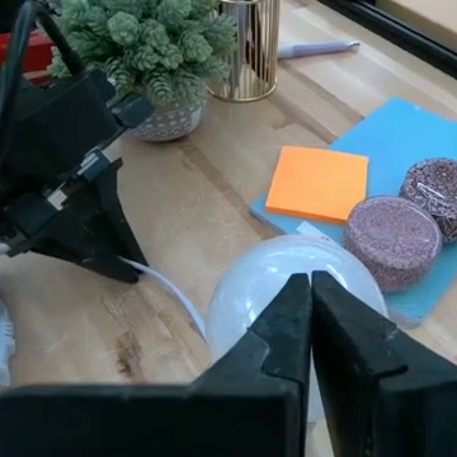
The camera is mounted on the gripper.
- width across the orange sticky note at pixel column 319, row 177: 7.7 cm
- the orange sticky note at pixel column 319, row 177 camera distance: 34.4 cm
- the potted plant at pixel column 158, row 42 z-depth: 29.0 cm
